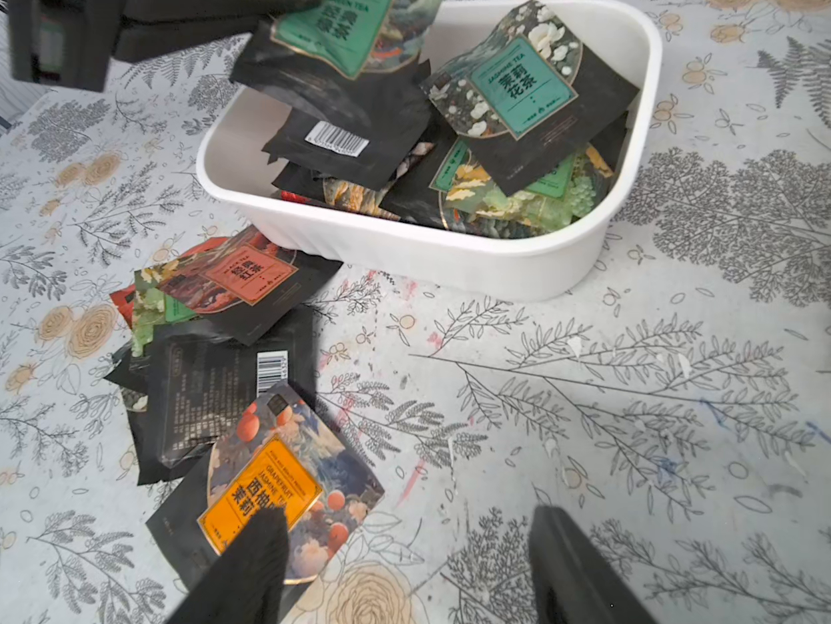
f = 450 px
Prompt: Find the gripper displacement, left-right and up-down in the camera view, that aligns it with the jasmine tea bag at column 526, row 84. Give it in centimetres. Answer in a sentence.
Response: In the plane normal to the approach direction, the tool must move to align with the jasmine tea bag at column 526, row 84 by 6.0 cm to the right and 6.6 cm up.

Prompt: In 3D, how far are the fingertips from the orange tea bag at column 273, row 486 (centimetres)? Answer in a sentence.
Response: Measured from the fingertips, the orange tea bag at column 273, row 486 is 14.4 cm away.

Prompt: How much more must the gripper move forward for its fingers to be level with the jasmine tea bag at column 526, row 84 (centimetres)? Answer in a sentence.
Response: In the pointing direction, the distance still to close between the jaws and the jasmine tea bag at column 526, row 84 is 19.3 cm.

